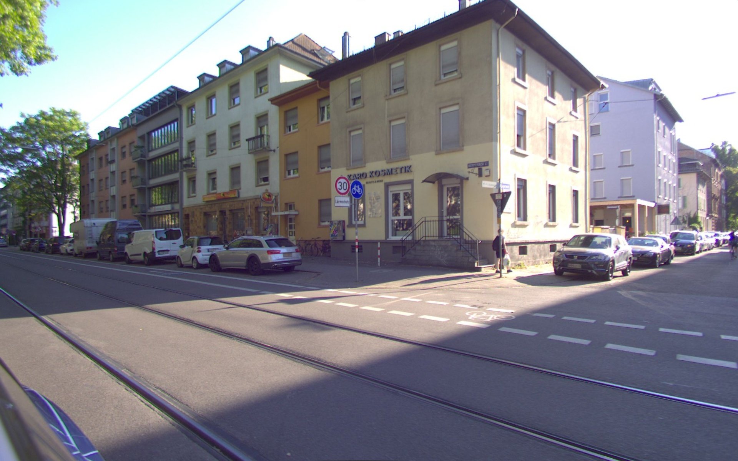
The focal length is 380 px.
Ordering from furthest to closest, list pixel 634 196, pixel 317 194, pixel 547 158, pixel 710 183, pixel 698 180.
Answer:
pixel 710 183 > pixel 698 180 > pixel 634 196 > pixel 317 194 > pixel 547 158

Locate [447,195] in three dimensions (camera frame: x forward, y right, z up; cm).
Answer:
(1646, 359, 141)

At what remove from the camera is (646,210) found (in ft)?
108

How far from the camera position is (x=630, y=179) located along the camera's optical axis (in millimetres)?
36748

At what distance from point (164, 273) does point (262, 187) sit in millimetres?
11472

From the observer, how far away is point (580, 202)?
21.7 metres

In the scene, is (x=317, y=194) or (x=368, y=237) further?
(x=317, y=194)

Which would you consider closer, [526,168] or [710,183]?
[526,168]

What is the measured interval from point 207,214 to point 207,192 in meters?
1.89

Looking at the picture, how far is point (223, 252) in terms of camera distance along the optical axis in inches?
629

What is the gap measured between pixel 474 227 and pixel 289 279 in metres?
7.57

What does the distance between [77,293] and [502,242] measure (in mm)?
13166

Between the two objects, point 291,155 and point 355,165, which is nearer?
point 355,165

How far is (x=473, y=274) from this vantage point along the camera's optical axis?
42.5 ft

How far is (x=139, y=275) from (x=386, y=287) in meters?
10.3

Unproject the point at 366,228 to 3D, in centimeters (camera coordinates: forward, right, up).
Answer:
(1911, 17, 3)

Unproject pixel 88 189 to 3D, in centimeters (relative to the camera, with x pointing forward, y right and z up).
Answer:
(5348, -3830, 531)

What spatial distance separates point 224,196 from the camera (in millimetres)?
29434

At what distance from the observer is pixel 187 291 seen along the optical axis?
10.2m

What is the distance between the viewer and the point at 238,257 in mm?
15195

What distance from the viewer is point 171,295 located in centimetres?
964

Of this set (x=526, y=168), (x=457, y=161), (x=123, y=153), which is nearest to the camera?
(x=457, y=161)

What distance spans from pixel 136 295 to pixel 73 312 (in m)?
2.07
